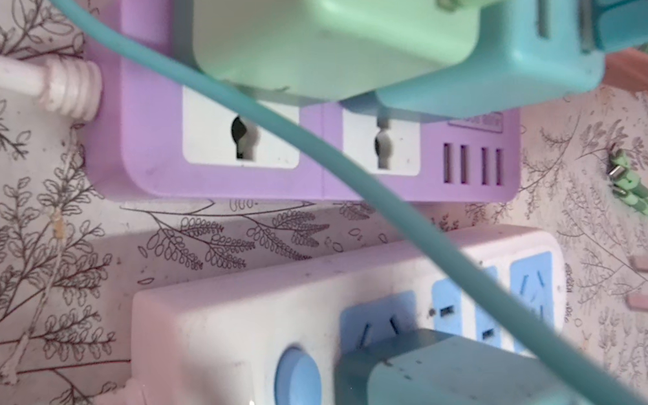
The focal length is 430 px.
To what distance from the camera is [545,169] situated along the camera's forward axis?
0.279 m

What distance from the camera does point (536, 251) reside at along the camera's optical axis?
0.676 ft

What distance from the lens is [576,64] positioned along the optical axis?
0.109 meters

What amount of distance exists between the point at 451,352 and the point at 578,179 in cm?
21.8

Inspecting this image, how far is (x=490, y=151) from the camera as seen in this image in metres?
0.179

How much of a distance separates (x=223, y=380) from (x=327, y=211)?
7.8 cm

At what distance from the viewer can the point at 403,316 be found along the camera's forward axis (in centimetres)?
14.8

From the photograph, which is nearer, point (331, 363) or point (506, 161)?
point (331, 363)

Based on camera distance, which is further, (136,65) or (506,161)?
(506,161)

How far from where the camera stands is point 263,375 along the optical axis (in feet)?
0.359

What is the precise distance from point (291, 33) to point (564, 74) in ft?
0.221

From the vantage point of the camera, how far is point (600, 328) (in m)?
0.327

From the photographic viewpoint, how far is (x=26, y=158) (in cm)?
9.5

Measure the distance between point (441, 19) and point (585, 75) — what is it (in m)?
0.051

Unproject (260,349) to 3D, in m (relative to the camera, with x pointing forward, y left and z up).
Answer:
(0.109, 0.017, -0.035)

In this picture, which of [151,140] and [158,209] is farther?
[158,209]

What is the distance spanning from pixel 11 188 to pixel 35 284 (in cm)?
2.4

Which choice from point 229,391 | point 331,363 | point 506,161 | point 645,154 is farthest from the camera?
point 645,154

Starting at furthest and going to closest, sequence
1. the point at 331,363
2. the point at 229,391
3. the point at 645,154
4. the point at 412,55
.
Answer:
the point at 645,154
the point at 331,363
the point at 229,391
the point at 412,55

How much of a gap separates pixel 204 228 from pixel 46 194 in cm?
4.7

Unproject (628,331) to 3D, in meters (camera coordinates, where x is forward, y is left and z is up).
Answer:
(0.357, -0.199, -0.082)

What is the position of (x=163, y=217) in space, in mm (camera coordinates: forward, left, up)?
(120, 47, -4)

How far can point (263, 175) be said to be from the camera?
0.108 meters
